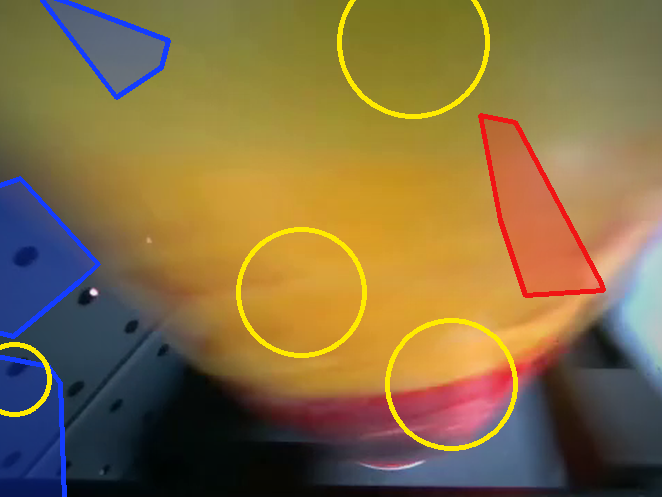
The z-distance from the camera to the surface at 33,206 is 11 cm.
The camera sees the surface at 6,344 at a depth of 12 cm.
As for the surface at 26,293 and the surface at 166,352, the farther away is the surface at 166,352.
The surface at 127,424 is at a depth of 18 cm.
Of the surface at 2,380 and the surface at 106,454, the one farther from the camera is the surface at 106,454.
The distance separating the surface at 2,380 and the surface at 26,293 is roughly 3 cm.
